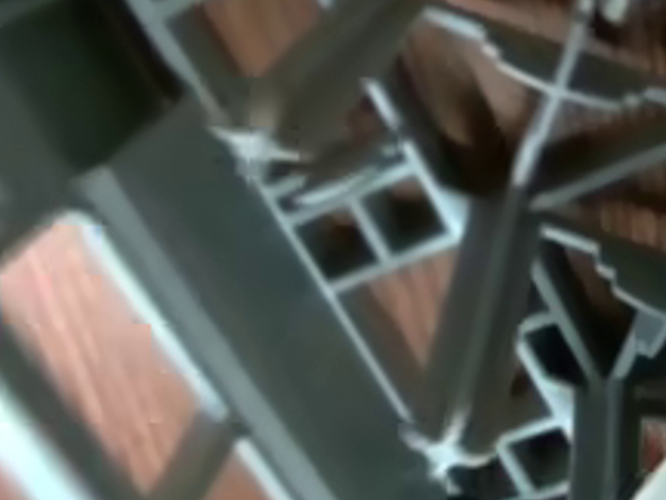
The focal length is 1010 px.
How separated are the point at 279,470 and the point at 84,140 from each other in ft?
0.237

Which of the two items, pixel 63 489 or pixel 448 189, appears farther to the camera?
pixel 448 189

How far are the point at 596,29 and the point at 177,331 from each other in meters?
0.100

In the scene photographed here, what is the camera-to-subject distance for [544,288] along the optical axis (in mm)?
217

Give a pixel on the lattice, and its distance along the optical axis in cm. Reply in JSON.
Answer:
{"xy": [559, 97], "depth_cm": 19.9}

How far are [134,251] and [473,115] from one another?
0.076m

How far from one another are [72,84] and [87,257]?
8.0cm

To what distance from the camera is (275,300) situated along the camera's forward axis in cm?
21.1

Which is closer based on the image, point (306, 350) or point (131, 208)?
point (131, 208)

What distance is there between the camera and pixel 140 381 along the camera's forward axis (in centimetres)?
27.7

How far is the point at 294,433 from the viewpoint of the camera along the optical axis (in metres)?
0.201

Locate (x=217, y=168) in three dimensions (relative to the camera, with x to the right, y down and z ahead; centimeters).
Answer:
(-2.3, -1.7, 21.0)

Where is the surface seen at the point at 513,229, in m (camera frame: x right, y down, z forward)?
(0.037, -0.004, 0.204)

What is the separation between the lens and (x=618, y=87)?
19.8 cm

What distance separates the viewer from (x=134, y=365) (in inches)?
10.83

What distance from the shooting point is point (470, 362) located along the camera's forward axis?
0.173m

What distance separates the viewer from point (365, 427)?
0.742ft

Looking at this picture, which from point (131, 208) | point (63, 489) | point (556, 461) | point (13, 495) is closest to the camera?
point (63, 489)
